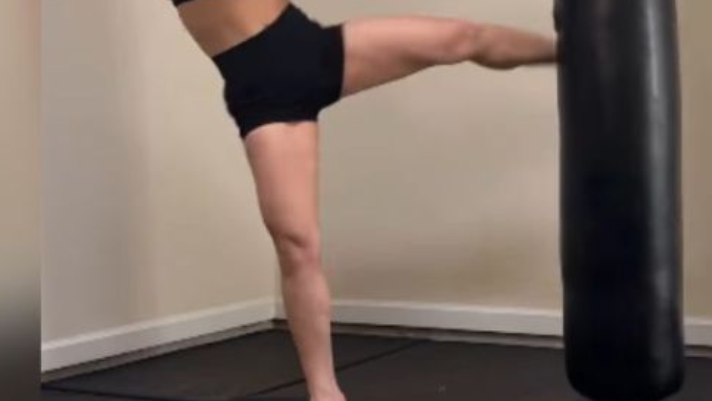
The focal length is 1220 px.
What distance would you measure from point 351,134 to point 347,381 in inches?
41.4

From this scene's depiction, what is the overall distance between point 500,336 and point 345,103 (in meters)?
0.89

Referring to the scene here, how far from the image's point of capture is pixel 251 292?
3.84m

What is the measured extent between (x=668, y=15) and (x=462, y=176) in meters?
1.37

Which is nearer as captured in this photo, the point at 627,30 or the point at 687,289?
the point at 627,30

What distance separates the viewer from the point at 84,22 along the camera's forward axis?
3232 millimetres

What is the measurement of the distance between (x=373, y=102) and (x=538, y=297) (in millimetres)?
799

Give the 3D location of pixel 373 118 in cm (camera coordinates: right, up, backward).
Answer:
(6, 25, -374)

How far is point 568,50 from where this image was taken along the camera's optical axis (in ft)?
7.42

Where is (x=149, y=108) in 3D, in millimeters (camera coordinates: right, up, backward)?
(-576, 259, -3459)

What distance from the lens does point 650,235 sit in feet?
7.22

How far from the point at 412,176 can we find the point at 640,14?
5.04 feet

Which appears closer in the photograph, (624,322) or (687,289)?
(624,322)

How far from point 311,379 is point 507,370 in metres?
0.81

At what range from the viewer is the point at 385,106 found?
12.2ft

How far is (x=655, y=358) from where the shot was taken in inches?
88.1

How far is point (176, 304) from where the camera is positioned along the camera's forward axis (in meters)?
3.54

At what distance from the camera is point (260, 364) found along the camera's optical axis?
320 centimetres

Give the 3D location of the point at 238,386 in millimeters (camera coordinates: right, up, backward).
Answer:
(-277, -440, -2912)

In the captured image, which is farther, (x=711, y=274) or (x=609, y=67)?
(x=711, y=274)

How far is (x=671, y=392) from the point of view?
229 cm
